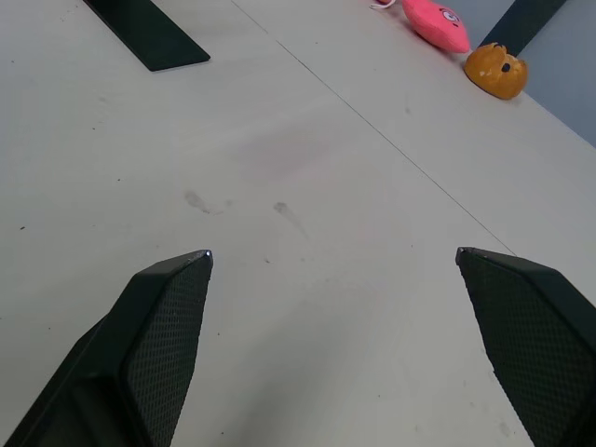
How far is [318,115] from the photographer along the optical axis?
1.005 feet

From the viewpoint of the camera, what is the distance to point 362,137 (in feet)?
1.027

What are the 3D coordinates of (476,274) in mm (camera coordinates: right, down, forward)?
(46, 13, 94)

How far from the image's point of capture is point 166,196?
19.6 cm

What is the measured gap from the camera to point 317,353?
0.566 feet

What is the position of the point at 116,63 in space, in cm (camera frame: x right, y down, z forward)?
(-12.2, -10.8, 24.4)

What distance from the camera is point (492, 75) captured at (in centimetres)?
50.3

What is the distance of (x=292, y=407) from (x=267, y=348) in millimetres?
26

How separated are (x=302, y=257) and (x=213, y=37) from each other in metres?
0.223

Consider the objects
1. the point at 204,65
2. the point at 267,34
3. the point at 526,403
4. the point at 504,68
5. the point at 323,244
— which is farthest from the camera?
the point at 504,68

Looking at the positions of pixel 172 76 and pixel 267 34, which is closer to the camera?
pixel 172 76

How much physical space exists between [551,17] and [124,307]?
0.830m

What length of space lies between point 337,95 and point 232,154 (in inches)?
5.95

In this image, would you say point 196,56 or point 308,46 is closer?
point 196,56

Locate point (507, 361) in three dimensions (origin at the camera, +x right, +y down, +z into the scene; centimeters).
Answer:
(4.6, 3.0, 8.0)

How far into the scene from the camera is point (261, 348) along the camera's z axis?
0.160 metres

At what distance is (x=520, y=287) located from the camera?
7.4 centimetres

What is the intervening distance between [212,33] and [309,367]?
289 millimetres

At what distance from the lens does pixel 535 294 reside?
70 millimetres

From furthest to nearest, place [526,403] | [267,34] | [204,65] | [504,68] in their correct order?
[504,68], [267,34], [204,65], [526,403]

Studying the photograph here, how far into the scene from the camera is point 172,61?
0.268 m

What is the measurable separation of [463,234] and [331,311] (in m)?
0.152

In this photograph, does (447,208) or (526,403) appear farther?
(447,208)
